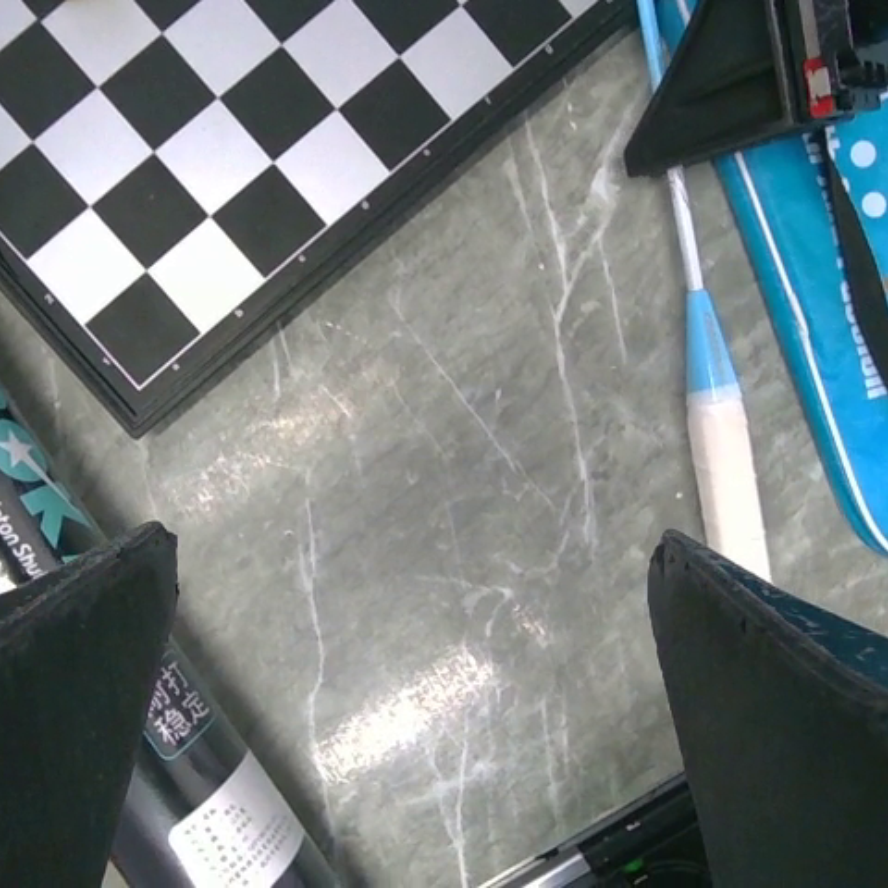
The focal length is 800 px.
Poking the racket handle so it moves toward the image's vertical centre line: right or left side? Answer: right
If the robot's rightward approach in the camera view was meant to end in line with the racket handle, which error did it make, overshot or stopped short? Answer: stopped short
